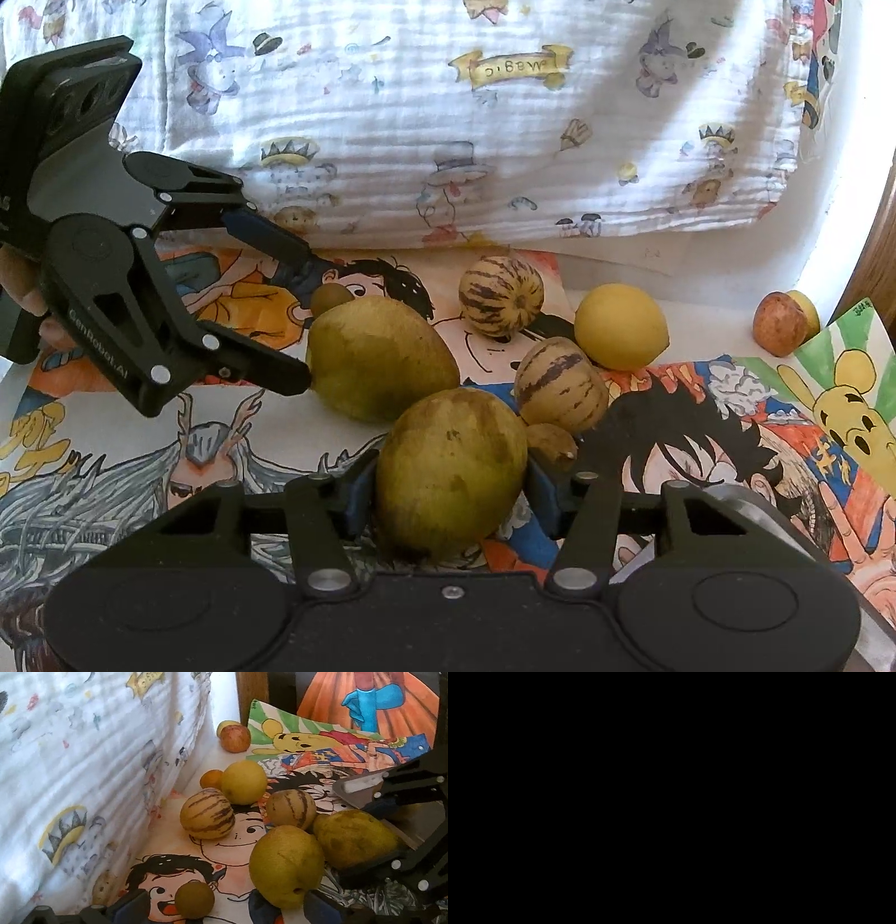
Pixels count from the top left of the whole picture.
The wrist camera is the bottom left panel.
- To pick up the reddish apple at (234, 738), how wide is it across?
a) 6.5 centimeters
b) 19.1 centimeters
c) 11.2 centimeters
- a
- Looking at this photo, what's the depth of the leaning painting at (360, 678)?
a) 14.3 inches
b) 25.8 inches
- b
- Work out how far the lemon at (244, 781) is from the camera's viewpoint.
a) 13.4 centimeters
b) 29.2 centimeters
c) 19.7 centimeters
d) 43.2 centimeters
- b
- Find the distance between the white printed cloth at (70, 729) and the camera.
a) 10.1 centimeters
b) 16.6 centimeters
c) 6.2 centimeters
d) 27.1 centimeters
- a
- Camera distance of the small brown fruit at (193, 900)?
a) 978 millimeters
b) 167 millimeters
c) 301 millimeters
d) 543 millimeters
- b
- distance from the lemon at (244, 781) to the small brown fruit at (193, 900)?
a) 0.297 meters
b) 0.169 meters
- b
